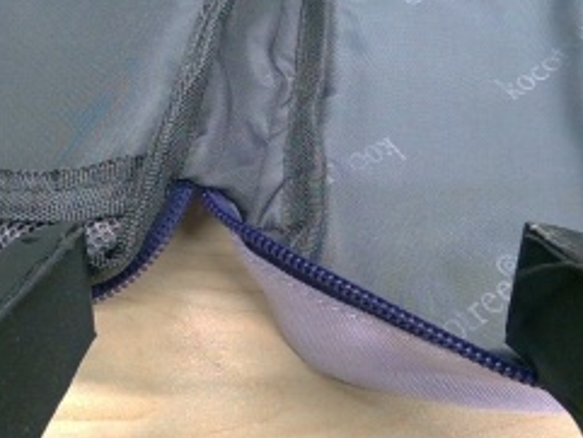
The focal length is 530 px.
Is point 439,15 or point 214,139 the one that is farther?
point 439,15

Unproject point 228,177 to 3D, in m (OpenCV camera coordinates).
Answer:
(-0.016, -0.010, 0.133)

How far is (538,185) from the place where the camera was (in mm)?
149

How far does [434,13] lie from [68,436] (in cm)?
16.5

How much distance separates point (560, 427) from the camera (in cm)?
13.0

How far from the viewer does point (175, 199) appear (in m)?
0.121

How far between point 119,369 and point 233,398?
2.8 cm

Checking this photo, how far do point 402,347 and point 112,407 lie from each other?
2.67 inches

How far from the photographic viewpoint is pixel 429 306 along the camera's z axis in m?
0.120

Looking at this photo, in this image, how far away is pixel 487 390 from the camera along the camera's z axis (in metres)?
0.117

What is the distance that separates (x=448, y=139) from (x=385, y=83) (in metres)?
0.026

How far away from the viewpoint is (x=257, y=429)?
121 mm

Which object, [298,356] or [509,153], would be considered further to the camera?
[509,153]

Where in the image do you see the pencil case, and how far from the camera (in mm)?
[419,139], 154 mm

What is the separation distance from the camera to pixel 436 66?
0.557 ft

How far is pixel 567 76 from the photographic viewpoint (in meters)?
0.171

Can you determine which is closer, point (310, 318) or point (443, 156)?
point (310, 318)

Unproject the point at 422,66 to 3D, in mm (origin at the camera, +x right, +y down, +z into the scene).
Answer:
(41, -48, 169)
